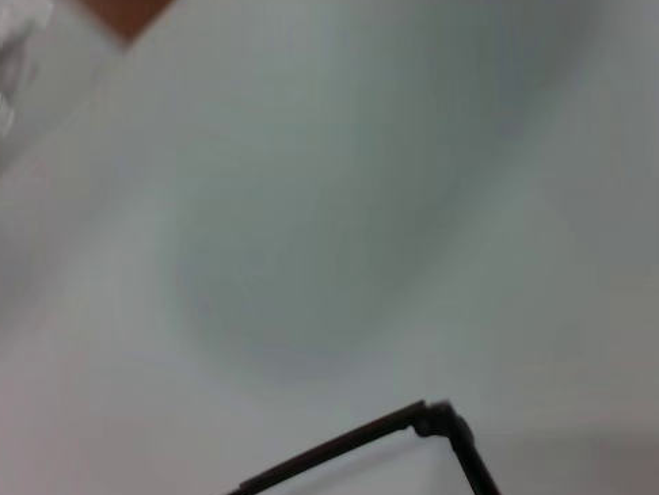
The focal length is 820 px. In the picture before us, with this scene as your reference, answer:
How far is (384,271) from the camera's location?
0.221 metres

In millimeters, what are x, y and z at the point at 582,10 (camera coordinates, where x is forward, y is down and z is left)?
(228, -66, -71)

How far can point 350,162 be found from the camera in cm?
22.1

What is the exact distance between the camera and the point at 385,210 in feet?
0.728

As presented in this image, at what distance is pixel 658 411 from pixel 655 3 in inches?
4.50

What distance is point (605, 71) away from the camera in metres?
0.230

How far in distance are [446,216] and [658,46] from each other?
0.257ft

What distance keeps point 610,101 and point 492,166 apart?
3.9cm

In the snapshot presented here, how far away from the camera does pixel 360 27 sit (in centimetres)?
22.2

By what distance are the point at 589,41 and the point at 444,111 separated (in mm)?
46

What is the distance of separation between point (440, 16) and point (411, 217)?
56mm

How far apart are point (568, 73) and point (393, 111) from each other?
5.1 centimetres

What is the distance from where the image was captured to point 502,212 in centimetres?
22.5

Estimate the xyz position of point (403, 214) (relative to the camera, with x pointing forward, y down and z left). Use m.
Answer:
(0.222, -0.009, -0.020)

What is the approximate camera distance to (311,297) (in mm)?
219

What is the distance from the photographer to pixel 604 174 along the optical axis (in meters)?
0.229

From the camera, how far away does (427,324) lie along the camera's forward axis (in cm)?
22.1

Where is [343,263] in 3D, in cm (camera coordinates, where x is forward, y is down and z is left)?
(22.0, 0.4, -0.4)
